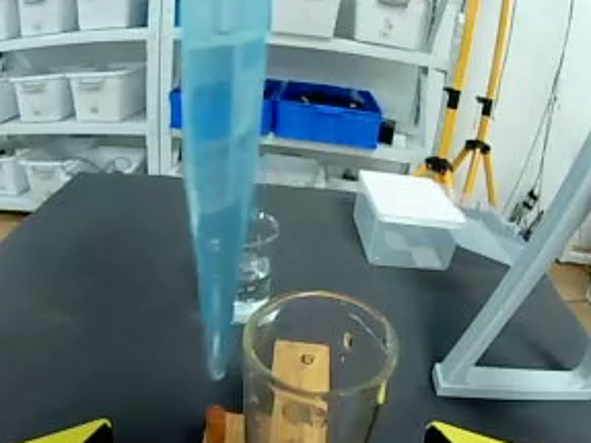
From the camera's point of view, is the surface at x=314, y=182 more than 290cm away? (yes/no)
No
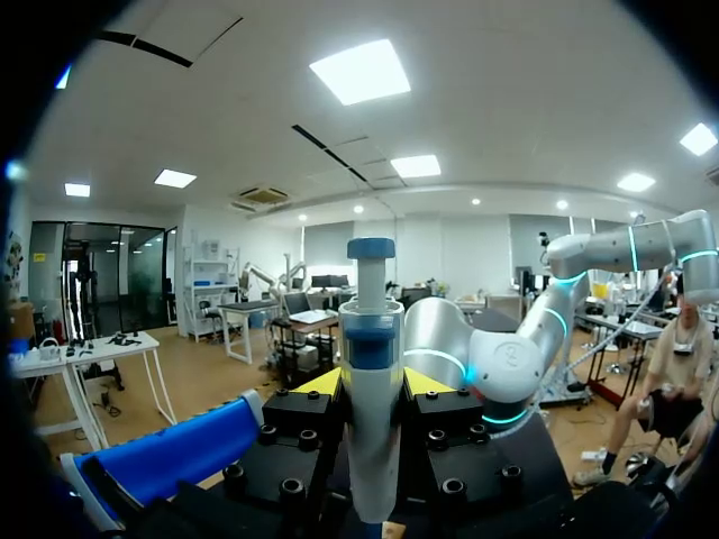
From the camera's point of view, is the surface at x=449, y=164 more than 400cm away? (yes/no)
No
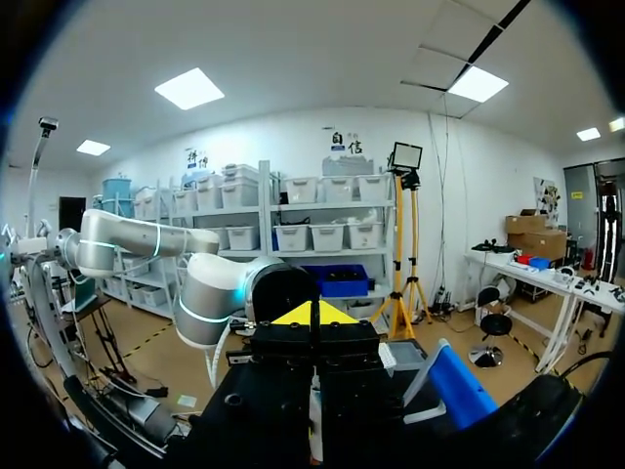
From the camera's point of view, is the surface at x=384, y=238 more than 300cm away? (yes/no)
No
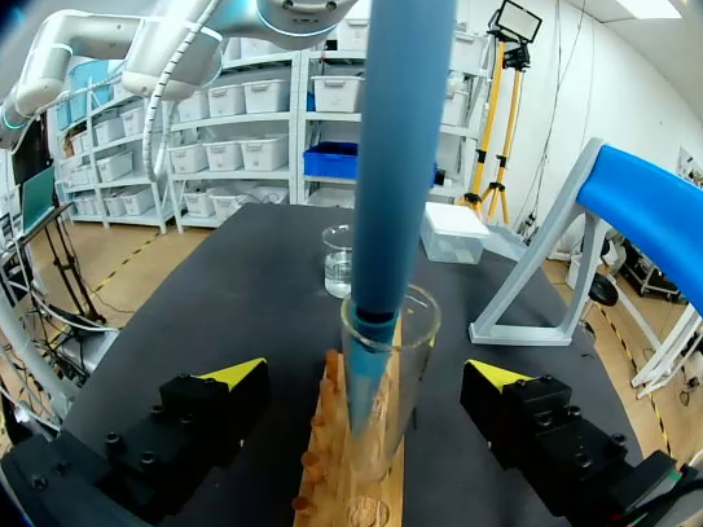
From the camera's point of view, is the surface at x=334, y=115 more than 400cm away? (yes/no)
No
